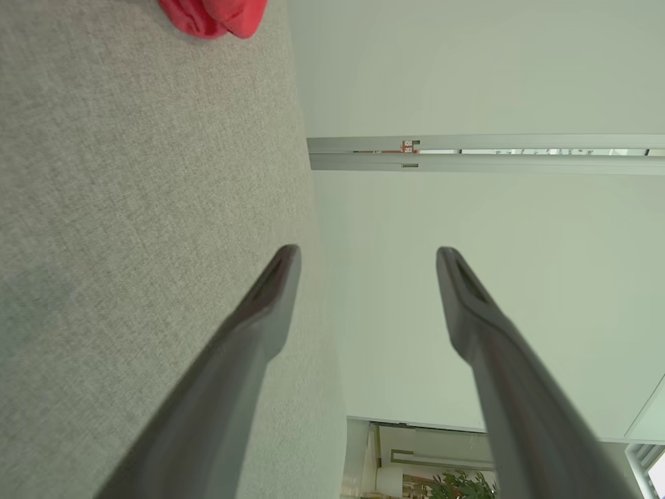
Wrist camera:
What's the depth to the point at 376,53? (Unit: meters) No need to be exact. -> 0.60 meters
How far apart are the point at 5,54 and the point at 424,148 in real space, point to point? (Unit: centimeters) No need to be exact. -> 65 centimeters
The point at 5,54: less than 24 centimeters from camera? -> Yes
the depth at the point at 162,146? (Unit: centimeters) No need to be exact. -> 17 centimeters
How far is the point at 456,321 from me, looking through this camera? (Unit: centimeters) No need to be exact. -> 8 centimeters
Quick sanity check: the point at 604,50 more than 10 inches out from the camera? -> Yes
